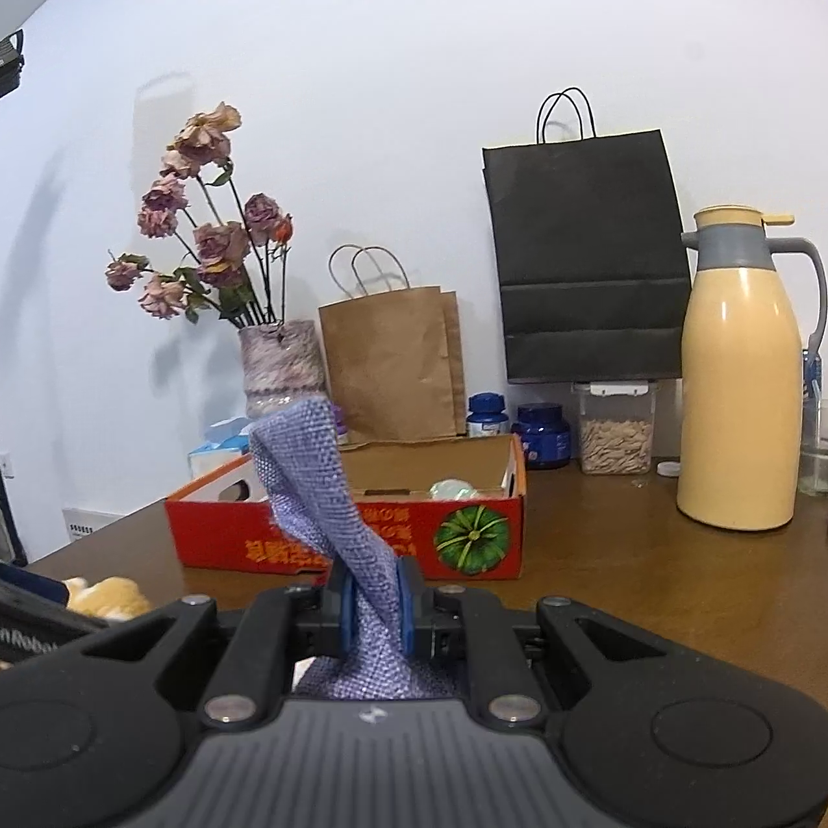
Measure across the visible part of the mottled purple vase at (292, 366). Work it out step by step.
Actual size ≈ 12.5 cm
Edges: (244, 373), (322, 362)
Size in pixels = sqrt((322 - 244)^2 + (373 - 362)^2) = 79 px
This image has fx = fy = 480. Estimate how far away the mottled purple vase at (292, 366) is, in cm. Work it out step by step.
Depth = focal length * actual size / size in pixels = 480 * 12.5 / 79 = 75.9 cm
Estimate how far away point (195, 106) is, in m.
0.78
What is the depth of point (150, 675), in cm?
5.9
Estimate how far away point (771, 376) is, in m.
0.33
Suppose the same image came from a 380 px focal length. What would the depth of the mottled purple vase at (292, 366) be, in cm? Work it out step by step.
Depth = focal length * actual size / size in pixels = 380 * 12.5 / 79 = 60.1 cm
